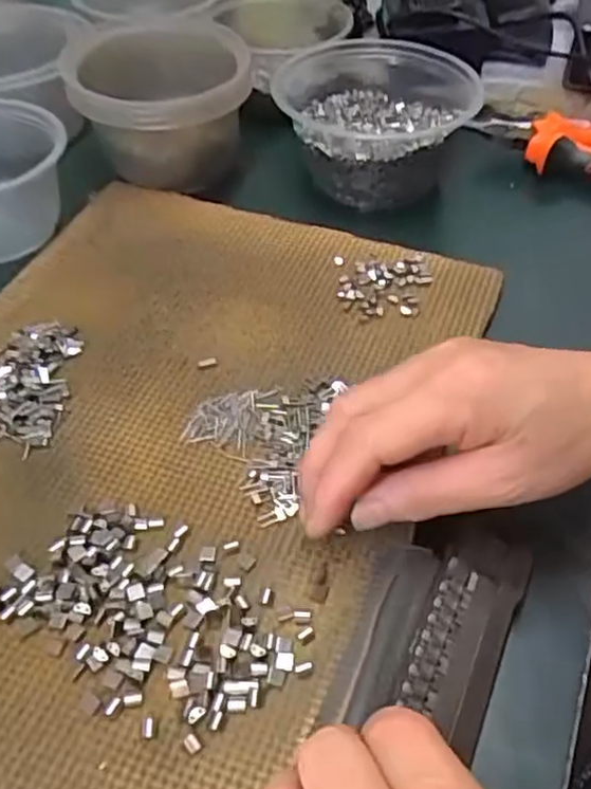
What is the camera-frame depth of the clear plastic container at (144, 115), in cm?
46.2
